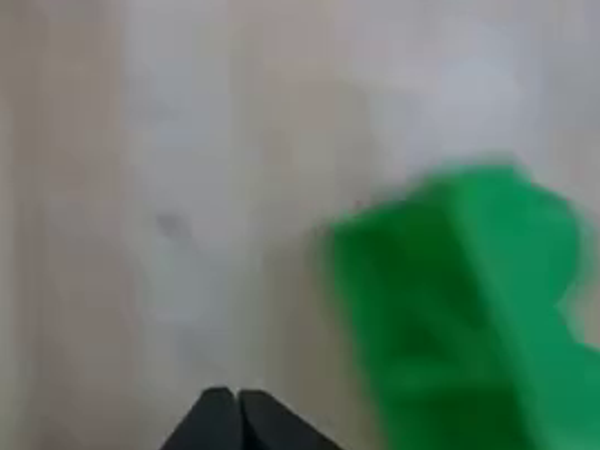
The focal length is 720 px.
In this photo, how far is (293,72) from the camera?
0.148 metres

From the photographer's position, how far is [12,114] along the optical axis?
0.378ft

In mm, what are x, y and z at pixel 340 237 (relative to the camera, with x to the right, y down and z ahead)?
(7, 2, 138)

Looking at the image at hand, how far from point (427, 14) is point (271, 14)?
0.133 ft

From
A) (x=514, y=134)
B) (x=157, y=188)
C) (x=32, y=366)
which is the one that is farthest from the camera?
(x=514, y=134)

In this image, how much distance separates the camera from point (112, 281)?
115 millimetres

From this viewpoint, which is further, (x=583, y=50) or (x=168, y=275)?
(x=583, y=50)

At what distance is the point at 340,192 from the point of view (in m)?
0.145

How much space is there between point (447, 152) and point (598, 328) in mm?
51

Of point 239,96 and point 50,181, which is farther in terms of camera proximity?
point 239,96

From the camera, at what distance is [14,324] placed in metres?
0.105

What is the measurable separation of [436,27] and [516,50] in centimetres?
2.3

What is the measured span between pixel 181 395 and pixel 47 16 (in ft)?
0.229

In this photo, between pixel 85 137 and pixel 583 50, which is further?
pixel 583 50

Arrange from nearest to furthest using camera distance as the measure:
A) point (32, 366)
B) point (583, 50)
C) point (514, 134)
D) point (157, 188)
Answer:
point (32, 366) < point (157, 188) < point (514, 134) < point (583, 50)

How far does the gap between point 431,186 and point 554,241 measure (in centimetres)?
2.3

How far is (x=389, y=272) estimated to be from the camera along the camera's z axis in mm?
130

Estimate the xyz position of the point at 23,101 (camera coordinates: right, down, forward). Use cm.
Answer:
(-4.6, -2.1, 11.7)

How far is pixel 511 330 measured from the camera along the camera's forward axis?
0.379 feet

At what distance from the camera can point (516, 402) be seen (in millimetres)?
114

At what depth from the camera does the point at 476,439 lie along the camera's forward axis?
11.9 centimetres

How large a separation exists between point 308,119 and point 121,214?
0.148ft

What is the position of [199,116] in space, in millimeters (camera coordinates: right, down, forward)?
(-19, -20, 134)
